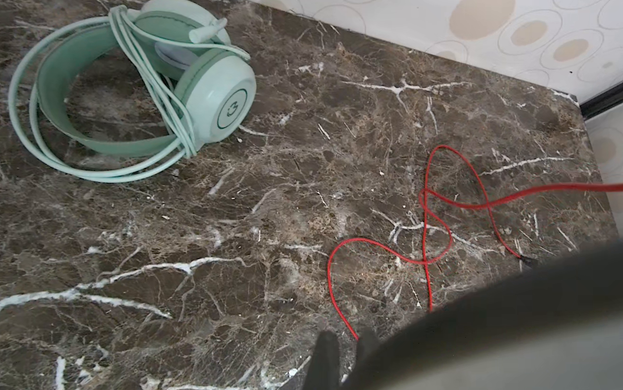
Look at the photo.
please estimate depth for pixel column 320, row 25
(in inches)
20.1 in or so.

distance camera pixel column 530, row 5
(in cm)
About 47.0 cm from the camera.

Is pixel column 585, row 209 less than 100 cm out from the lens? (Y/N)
Y

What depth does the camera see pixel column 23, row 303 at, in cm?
Pixel column 23, row 303 sits about 33.0 cm away.

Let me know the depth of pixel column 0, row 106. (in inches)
It's roughly 14.3 in from the lens.

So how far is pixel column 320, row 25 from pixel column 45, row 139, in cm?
~38.6 cm

